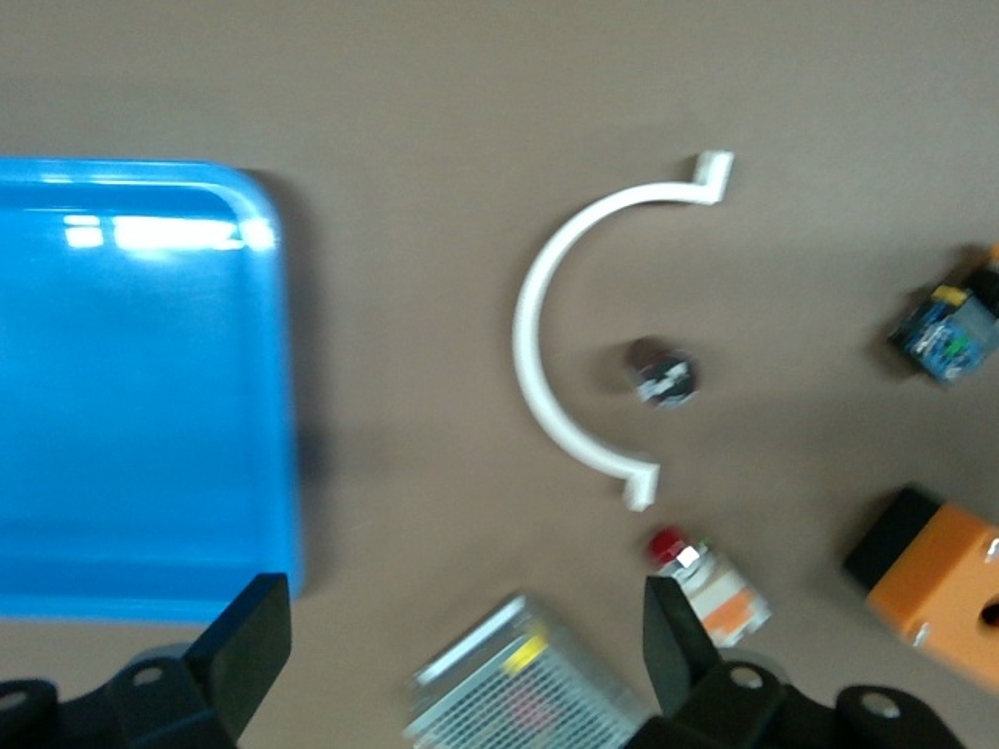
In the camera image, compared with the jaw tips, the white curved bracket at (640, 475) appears higher.
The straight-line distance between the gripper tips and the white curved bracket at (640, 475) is 0.201 m.
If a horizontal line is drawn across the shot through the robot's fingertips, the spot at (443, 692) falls below it.
